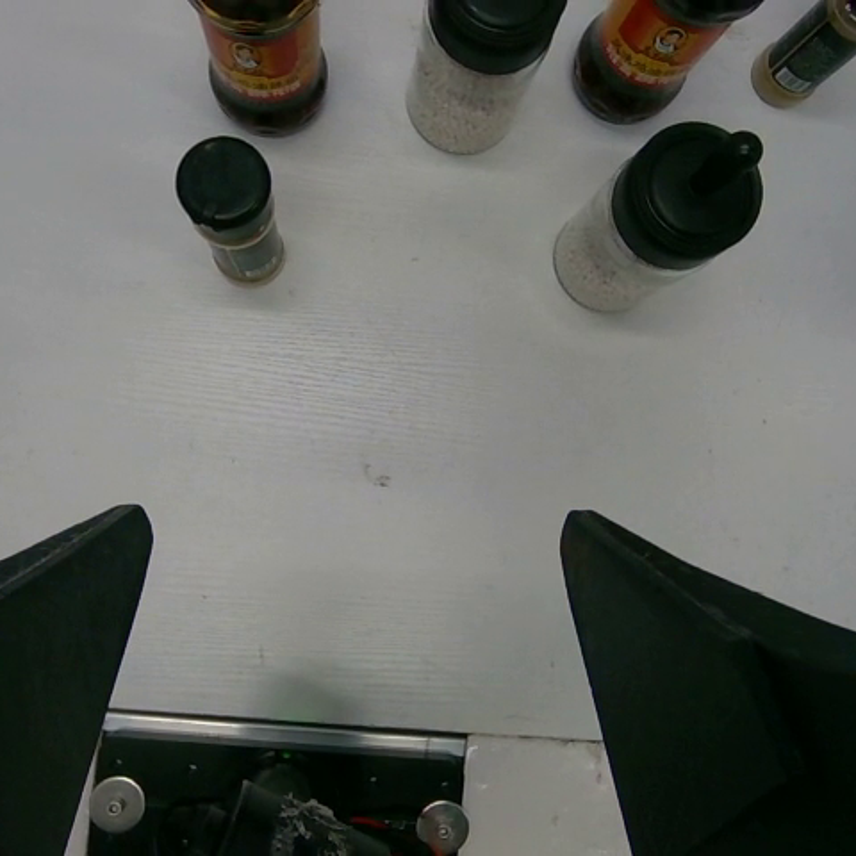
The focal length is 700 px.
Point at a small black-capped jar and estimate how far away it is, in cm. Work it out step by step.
Position in the image: (230, 213)
Edges: (189, 218), (273, 203)
Size in pixels = √((273 − 189)² + (218 − 203)²) = 85 px
Physical size ≈ 3.6 cm
Distance = focal length × physical size ÷ size in pixels = 700 × 3.6 ÷ 85 = 29.6 cm
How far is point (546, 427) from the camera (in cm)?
40.2
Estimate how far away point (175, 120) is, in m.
0.398
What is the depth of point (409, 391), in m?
0.398
